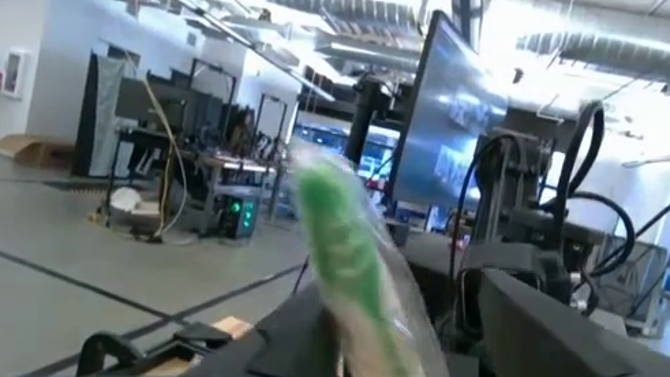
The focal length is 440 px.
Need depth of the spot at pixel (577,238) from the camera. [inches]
Somewhere near 11.4in.
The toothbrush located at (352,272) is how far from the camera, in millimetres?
Approximately 81mm.
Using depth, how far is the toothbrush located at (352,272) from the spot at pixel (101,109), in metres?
5.917m or so.
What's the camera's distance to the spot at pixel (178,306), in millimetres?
It's about 2886mm away.
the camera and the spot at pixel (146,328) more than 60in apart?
yep
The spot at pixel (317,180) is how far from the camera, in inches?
Close to 3.0in.
